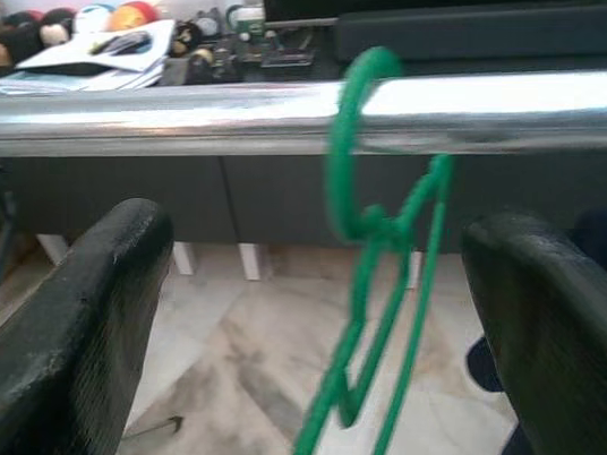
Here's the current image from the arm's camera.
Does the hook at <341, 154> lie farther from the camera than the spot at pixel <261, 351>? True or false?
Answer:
False
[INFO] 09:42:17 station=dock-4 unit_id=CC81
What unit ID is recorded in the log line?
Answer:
The recorded unit ID is CC81.
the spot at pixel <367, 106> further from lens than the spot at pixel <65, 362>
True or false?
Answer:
True
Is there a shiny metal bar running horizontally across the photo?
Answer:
Yes, a shiny metal bar runs horizontally across the photo.
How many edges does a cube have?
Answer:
Twelve edges
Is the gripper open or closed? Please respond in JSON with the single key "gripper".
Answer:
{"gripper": "open"}
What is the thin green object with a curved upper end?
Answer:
It is a green clothes hanger.
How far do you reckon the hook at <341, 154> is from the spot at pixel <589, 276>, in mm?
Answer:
58 mm
